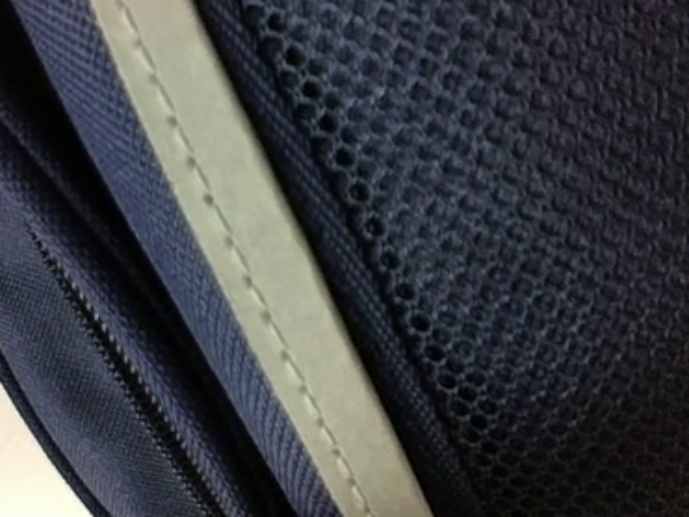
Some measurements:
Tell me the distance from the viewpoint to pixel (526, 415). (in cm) ~7.1 centimetres
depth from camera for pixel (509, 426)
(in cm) ~7.1 centimetres
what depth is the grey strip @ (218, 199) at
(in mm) ~64 millimetres
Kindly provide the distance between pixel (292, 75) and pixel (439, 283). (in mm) ~27 millimetres
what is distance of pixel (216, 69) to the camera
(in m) ~0.061 metres
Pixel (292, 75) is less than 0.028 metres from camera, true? nope
